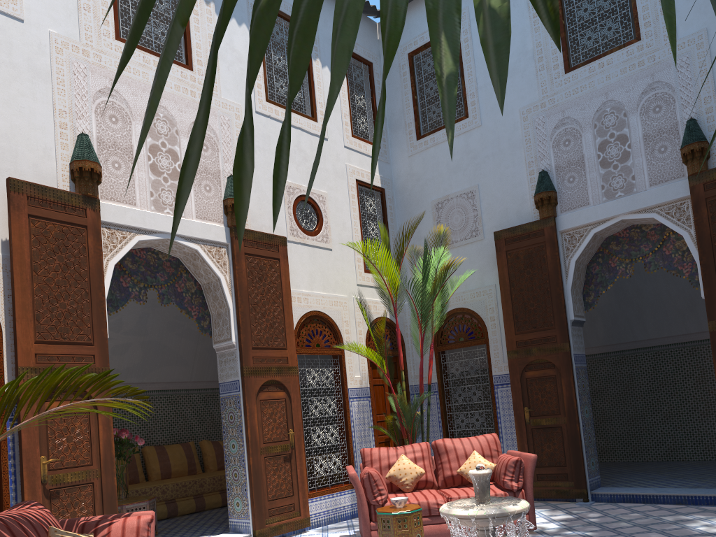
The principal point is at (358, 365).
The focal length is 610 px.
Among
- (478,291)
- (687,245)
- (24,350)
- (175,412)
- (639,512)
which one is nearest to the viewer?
(24,350)

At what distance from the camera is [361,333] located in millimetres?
6000

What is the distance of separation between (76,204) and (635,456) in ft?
21.0

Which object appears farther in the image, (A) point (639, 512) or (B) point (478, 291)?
(B) point (478, 291)

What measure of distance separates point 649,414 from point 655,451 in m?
0.42

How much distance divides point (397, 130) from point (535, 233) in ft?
7.04

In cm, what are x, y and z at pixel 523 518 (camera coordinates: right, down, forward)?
(72, 67, 267)

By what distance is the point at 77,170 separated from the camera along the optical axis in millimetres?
3972

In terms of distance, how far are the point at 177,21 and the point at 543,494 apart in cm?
526

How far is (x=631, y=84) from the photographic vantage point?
16.6ft

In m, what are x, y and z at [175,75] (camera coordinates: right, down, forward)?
(-1.41, -2.24, 4.74)

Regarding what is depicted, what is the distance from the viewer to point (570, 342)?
5.38 meters

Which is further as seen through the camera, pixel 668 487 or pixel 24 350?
pixel 668 487

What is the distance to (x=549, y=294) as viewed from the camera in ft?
17.8

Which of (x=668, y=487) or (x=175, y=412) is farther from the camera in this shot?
(x=175, y=412)

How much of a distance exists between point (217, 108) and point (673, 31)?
4.12 m

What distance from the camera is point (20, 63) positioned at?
387 centimetres

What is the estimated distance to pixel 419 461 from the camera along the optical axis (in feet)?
15.4

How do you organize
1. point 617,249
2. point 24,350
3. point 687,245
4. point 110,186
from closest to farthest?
point 24,350 < point 110,186 < point 687,245 < point 617,249

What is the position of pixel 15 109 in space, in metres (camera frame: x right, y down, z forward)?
(-2.13, -1.59, 3.81)

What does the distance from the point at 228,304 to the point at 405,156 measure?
2.93 m

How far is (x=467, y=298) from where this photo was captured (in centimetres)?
609

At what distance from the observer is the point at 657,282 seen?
7.06 m
